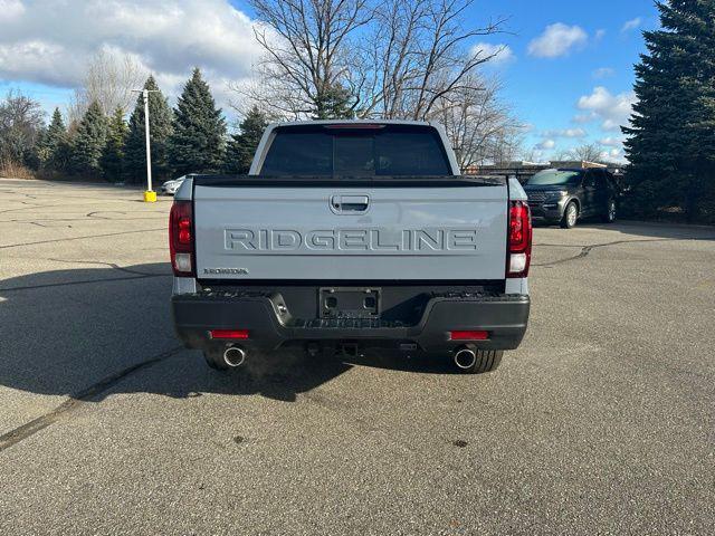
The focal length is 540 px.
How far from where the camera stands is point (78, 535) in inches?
95.6

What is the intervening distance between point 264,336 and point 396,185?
1.20 metres

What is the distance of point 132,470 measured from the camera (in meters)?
2.95

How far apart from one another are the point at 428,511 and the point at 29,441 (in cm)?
242

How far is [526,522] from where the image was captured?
2.54 m

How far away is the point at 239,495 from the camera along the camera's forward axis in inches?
108

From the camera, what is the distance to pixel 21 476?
2.88 m

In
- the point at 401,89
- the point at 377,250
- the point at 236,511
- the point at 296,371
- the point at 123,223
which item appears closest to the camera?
the point at 236,511

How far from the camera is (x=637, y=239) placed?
13859mm

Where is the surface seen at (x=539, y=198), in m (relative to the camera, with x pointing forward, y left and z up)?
(15.90, -5.35, 2.06)

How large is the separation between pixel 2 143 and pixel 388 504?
295 feet

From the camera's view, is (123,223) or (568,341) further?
(123,223)

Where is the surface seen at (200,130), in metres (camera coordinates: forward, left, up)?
(44.19, 12.85, 11.30)

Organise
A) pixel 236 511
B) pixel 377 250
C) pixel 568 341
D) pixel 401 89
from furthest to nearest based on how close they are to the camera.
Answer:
pixel 401 89 > pixel 568 341 > pixel 377 250 > pixel 236 511

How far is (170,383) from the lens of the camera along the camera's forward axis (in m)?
4.15

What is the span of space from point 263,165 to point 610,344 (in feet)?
12.1

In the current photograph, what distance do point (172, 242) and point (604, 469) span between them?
9.23 ft

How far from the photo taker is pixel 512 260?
3.28 metres

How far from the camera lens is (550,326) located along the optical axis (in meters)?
5.84

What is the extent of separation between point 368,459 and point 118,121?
67377mm

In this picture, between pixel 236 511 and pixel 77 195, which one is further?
pixel 77 195

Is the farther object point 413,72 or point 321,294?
point 413,72

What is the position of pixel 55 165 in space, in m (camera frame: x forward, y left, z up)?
(66.00, 36.96, 12.50)
